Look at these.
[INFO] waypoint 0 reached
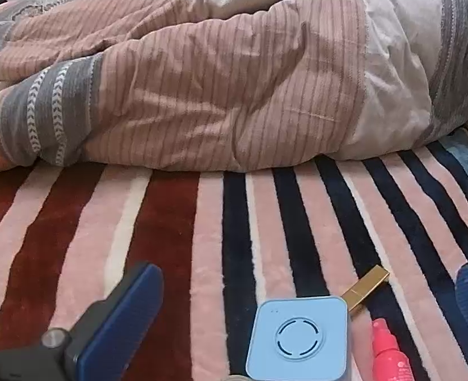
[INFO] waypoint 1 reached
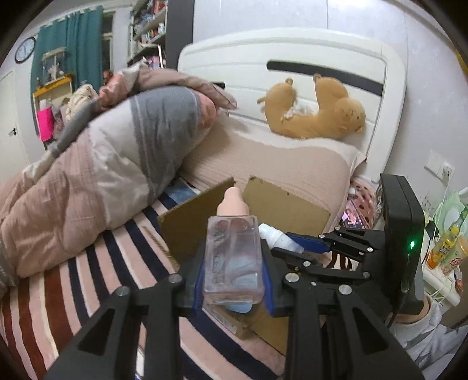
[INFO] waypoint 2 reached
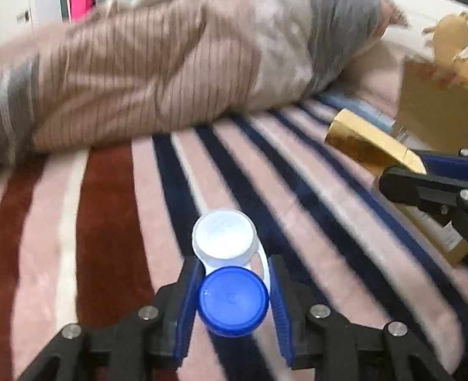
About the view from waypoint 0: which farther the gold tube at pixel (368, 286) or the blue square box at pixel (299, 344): the gold tube
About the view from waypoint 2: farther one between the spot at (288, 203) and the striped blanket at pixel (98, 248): the spot at (288, 203)
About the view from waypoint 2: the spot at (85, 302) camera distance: 18.8 cm
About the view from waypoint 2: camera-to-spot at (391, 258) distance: 22.7 cm
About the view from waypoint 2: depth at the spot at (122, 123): 37.2 cm
